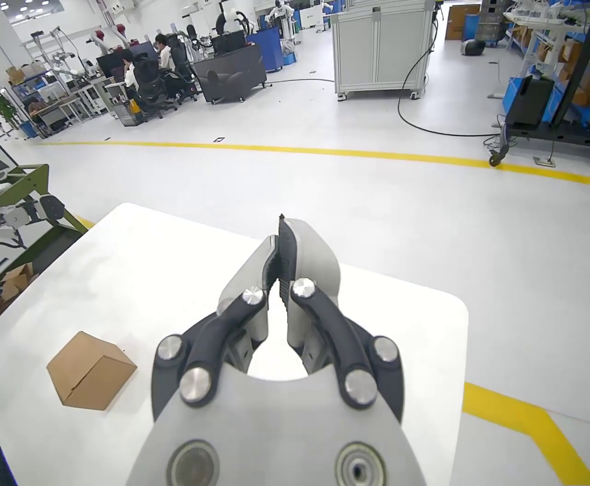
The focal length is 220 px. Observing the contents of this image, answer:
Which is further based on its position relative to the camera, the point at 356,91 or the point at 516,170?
the point at 356,91

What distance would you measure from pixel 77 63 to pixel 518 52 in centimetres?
706.5

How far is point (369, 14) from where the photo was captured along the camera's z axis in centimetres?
205.3

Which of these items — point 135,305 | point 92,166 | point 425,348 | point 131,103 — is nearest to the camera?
point 425,348

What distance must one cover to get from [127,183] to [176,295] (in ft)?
5.757

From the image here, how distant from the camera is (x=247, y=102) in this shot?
8.933 feet

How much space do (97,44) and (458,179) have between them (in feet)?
13.509

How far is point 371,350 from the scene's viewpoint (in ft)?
0.221

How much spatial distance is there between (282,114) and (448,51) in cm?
368.9

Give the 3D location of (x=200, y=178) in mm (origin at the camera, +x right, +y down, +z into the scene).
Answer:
(-716, -379, 1650)

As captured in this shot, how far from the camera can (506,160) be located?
1.469m

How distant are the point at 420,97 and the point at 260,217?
2.478 m

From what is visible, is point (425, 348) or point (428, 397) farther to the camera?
point (425, 348)

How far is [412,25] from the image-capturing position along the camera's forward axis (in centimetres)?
202.3

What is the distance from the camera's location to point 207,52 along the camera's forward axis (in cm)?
245.7

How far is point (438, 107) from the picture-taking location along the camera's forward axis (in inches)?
87.29

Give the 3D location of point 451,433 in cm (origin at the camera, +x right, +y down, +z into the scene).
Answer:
(18.8, 24.9, 23.5)

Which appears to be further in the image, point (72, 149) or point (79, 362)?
point (72, 149)

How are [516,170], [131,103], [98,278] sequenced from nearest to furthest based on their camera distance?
[98,278] → [516,170] → [131,103]

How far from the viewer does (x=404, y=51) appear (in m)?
2.188

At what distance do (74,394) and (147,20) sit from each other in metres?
5.877

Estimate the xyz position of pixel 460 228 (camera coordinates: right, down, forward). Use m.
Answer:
(0.899, 0.001, 1.159)

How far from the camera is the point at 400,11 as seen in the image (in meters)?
1.970
